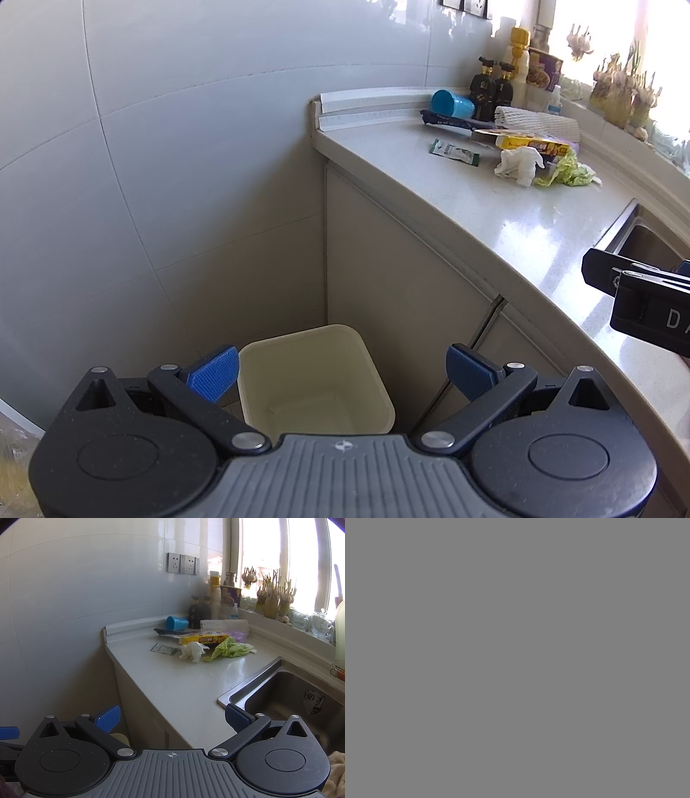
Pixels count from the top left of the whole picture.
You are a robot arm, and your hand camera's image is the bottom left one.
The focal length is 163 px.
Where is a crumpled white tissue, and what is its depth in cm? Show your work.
Pixel: (193, 651)
Endpoints: (180, 647), (203, 654)
Apparent size = √((203 - 180)² + (654 - 647)²) = 24 px
Real size ≈ 6.4 cm
Depth = focal length × real size / apparent size = 163 × 6.4 / 24 = 43.5 cm
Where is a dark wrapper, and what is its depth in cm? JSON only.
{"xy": [167, 632], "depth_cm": 58.4}
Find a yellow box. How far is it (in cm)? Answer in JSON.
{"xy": [204, 639], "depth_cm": 45.1}
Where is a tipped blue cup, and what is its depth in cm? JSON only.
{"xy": [177, 623], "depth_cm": 63.0}
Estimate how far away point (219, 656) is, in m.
0.47
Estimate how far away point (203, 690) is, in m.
0.34
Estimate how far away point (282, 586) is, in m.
0.52
